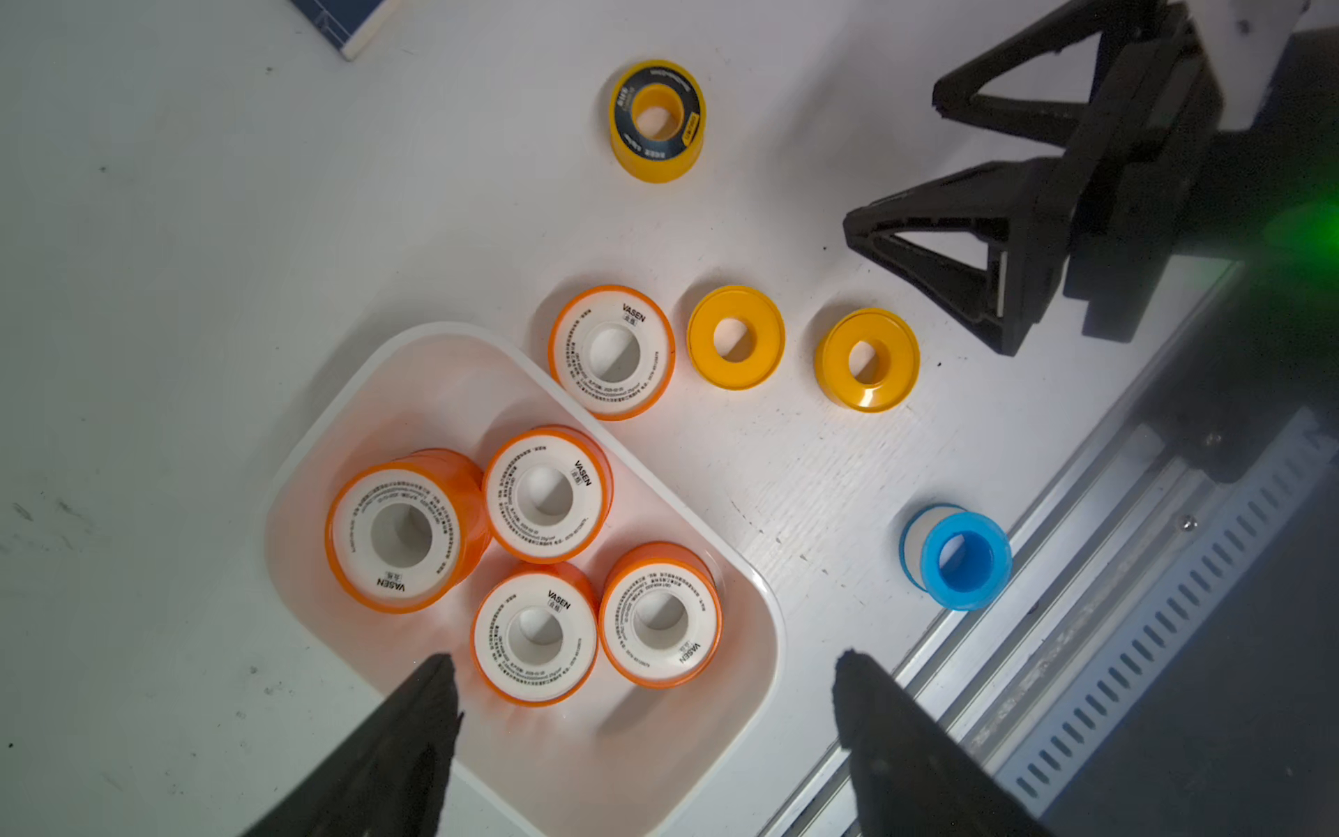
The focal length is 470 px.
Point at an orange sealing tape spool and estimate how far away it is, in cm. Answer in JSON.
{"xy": [406, 524], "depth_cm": 24.8}
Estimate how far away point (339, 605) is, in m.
0.23
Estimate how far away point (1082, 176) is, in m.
0.14
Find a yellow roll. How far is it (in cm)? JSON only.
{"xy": [657, 158], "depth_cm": 26.2}
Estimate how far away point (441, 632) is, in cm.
27.4
